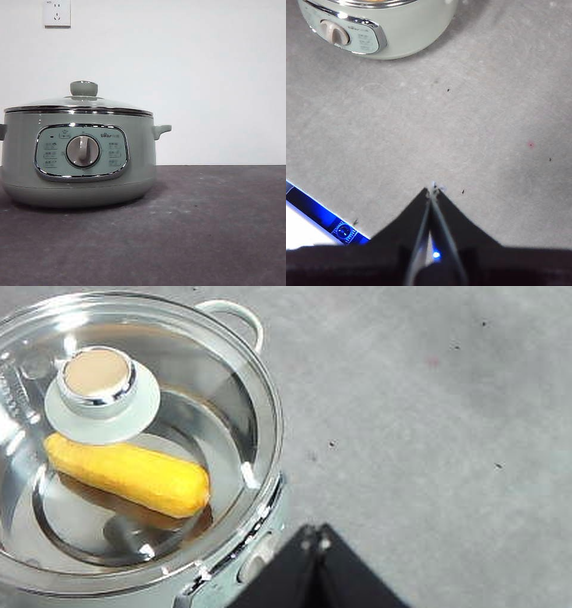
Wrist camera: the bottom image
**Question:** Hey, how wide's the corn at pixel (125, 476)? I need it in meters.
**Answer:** 0.042 m

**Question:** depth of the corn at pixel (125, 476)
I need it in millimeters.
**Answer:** 483 mm

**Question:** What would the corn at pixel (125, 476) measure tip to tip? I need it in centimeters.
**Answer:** 13.1 cm

